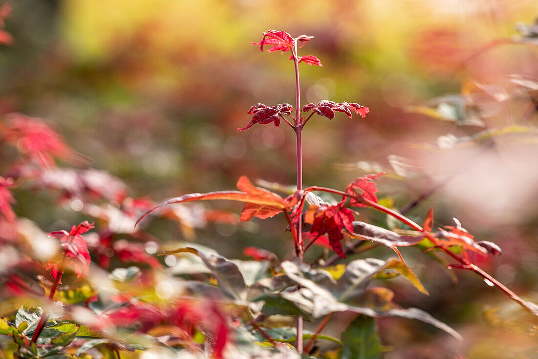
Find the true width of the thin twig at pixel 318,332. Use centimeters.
roughly 0.2 cm

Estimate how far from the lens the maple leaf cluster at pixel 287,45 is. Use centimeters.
I'd say 30.1 cm.

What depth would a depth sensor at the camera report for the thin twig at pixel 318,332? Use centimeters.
Roughly 29.7 cm.

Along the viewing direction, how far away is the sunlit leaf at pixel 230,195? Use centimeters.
Maybe 25.7 cm.

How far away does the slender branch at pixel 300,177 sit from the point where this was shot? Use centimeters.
Estimated at 28.8 cm.

